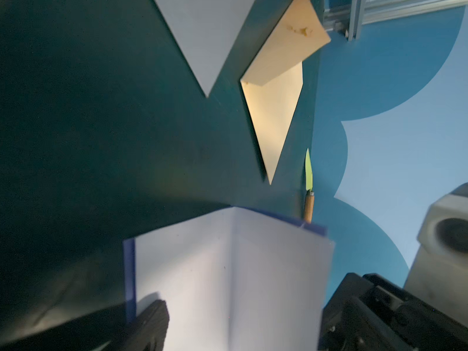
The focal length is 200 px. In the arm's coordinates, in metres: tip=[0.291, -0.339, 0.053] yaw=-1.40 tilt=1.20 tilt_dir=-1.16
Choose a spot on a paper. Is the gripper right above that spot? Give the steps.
Paper: at (204, 23)
Going straight down, the gripper lands at: (185, 277)
Error right in the image ≈ 0.023 m
Error up in the image ≈ 0.124 m
Image right, in the arm's axes = (cos(yaw), sin(yaw)) = (cos(-1.40), sin(-1.40)) = (0.170, -0.985)
Image up, in the arm's axes = (-sin(yaw), cos(yaw)) = (0.985, 0.170)
Move = error right · image right + error up · image up = 0.023 · (0.170, -0.985) + 0.124 · (0.985, 0.170) = (0.126, -0.002) m
Target = tip + move = (0.291, -0.339) + (0.126, -0.002) = (0.417, -0.341) m
Distance to move = √(0.126² + (-0.002)²) = 0.126 m
Lined up (within 0.02 m)? 0.126 ≥ 0.02, so no
